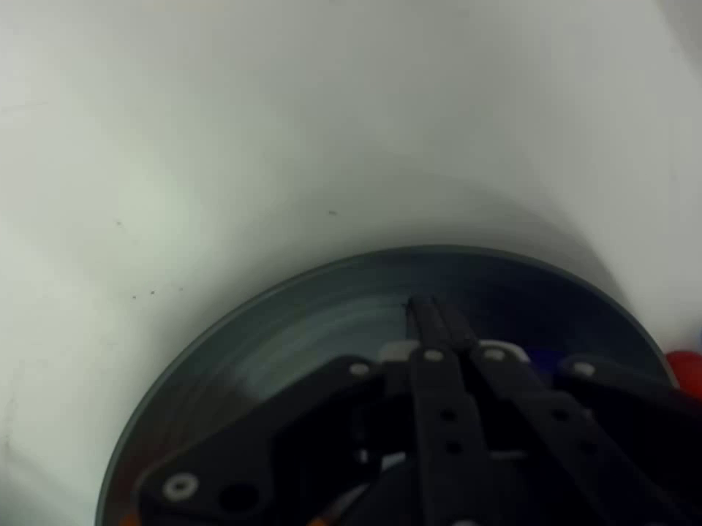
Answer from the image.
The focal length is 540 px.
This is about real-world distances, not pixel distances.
Can you estimate how far the spot at (10,425) is from the spot at (232,414)? Use a full sentence.
Answer: In the real scene, the spot at (232,414) and the spot at (10,425) are separated by 3.6 in, point to point.
What distance is the spot at (10,425) from the camera at? Use a full sentence.
Answer: The range from the camera to the spot at (10,425) is 8.6 in.
What distance is the spot at (139,47) from the camera at? Use a full sentence.
Answer: The spot at (139,47) has a depth from the camera of 7.4 in.
I want to know how far the spot at (139,47) is from the spot at (178,244). Use a full sentence.
Answer: The spot at (178,244) lies at a distance from the spot at (139,47) of about 2.9 in.
How far off is the spot at (85,402) from the spot at (521,57)? Use a full sentence.
Answer: The distance from the spot at (521,57) to the spot at (85,402) is 8.9 in.
I'd like the distance from the camera to the spot at (521,57). Use a full sentence.
Answer: Judging by eye, the spot at (521,57) is 8.4 in from the camera.
